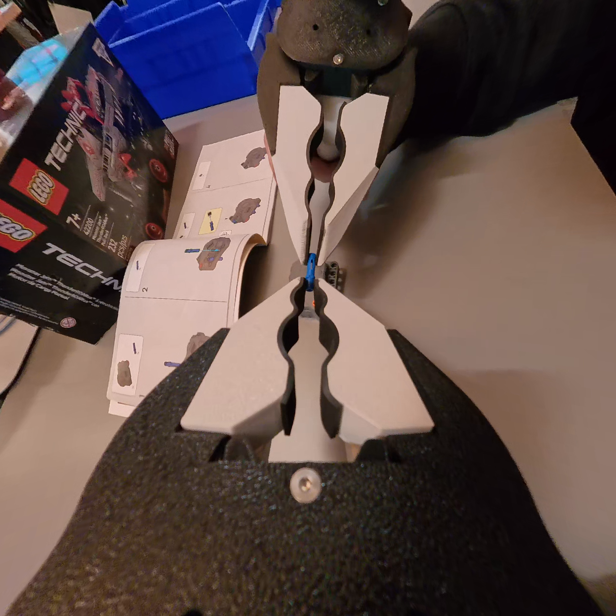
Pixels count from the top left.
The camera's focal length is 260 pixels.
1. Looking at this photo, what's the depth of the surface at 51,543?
Around 20.3 centimeters
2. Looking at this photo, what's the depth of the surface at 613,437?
Around 14.5 centimeters
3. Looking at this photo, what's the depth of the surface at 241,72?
Around 37.7 centimeters
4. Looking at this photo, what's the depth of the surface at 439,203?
Around 23.7 centimeters
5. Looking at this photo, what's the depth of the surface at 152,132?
Around 34.3 centimeters
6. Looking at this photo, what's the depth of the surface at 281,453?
Around 18.6 centimeters
